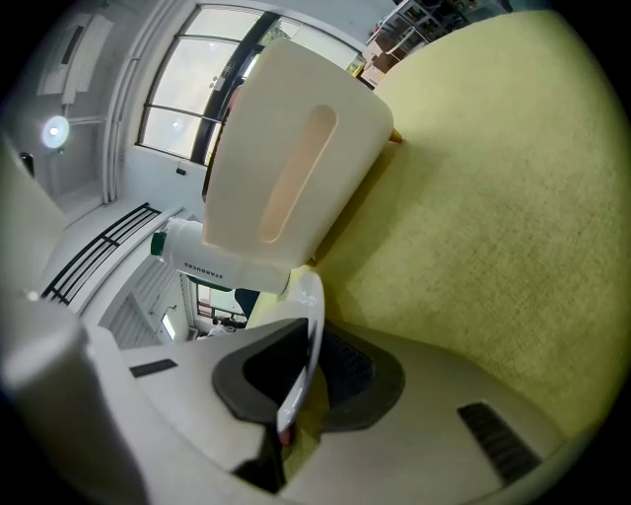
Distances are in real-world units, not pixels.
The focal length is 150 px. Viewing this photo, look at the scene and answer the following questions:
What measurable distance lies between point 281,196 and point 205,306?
22.581 ft

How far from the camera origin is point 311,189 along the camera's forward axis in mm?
115

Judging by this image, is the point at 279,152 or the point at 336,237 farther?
the point at 336,237

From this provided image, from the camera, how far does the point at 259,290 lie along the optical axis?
26.3 centimetres

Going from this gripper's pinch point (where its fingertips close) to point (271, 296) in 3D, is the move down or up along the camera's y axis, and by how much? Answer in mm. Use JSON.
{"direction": "down", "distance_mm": 63}

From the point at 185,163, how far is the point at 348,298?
3.728 meters

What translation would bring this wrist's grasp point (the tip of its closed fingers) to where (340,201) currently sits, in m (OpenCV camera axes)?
(0.031, -0.095, 0.020)

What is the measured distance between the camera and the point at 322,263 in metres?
0.170

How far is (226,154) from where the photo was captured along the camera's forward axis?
86 mm

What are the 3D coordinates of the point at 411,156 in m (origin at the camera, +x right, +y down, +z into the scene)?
(0.077, -0.074, 0.094)

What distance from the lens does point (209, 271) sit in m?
0.207

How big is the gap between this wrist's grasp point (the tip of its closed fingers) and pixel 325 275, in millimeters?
58

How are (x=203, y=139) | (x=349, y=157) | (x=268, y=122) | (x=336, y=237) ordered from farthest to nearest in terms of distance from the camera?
(x=203, y=139), (x=336, y=237), (x=349, y=157), (x=268, y=122)

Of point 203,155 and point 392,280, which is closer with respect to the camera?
point 392,280

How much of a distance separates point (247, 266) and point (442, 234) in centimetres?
24.5

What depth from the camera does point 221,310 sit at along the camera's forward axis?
507.8 cm

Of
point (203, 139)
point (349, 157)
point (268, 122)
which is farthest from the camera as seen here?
point (203, 139)

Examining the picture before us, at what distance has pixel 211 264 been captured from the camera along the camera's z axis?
205 millimetres

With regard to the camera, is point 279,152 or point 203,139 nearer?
point 279,152

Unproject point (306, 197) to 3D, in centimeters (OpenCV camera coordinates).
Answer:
(-0.6, -4.3, 11.8)

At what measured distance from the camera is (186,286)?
3.801 meters

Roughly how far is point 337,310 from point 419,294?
72 mm

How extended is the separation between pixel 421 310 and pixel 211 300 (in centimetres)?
636.3

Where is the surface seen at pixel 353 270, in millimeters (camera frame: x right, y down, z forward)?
(33, 17, 120)

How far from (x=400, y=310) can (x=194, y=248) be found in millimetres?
264

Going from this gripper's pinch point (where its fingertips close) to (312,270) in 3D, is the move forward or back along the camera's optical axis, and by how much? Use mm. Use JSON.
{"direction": "forward", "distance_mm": 83}

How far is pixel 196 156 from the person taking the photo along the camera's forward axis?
7.576 ft
